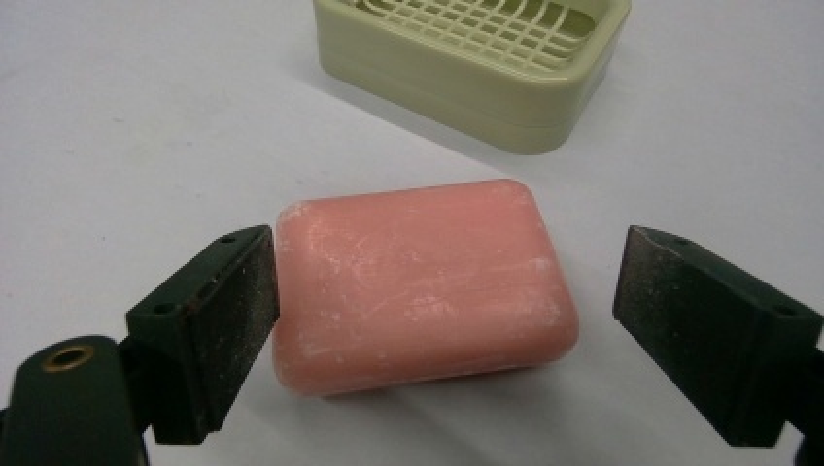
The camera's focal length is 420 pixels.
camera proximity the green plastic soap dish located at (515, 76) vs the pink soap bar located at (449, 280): The pink soap bar.
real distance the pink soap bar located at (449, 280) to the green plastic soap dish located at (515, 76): 8.2 cm.
